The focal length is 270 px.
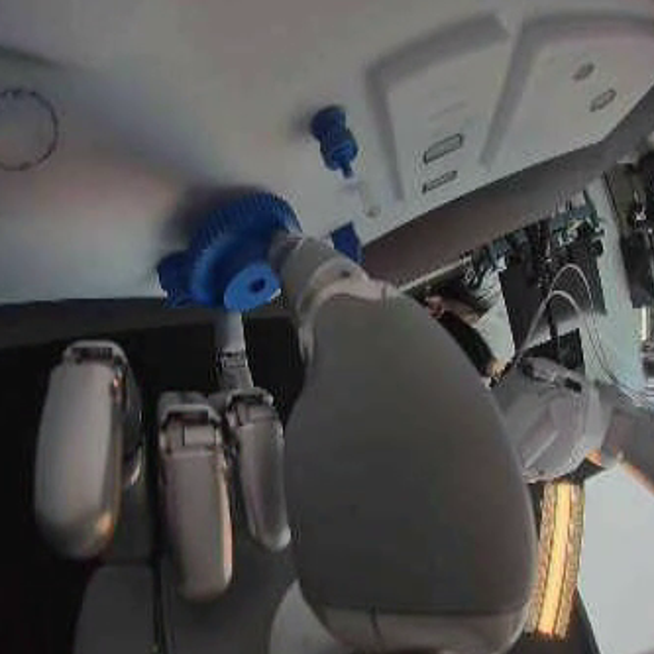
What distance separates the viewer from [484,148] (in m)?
0.144

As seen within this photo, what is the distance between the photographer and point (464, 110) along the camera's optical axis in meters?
0.102

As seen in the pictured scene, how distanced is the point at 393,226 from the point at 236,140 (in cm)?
18.4

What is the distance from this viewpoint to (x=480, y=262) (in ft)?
4.409

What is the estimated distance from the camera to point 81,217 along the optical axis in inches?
2.67

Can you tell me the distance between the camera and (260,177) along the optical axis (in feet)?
0.359

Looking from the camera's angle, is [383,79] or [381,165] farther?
[381,165]

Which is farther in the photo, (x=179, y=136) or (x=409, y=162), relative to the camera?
(x=409, y=162)

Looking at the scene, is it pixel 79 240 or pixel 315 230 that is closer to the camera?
pixel 79 240

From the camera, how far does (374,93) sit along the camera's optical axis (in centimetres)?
8.8

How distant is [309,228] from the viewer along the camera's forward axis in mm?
180

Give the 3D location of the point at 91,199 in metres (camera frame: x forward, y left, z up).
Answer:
(0.065, 0.079, 0.039)

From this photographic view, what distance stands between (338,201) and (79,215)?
13.6 centimetres

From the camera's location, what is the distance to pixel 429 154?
12.9 centimetres

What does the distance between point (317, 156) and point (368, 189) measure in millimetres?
51

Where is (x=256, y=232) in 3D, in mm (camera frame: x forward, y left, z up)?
(123, 33, 37)

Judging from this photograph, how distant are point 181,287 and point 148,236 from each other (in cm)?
2.9

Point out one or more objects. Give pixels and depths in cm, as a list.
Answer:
- gear [234,250]: 12.3 cm
- small blue peg [334,138]: 9.3 cm
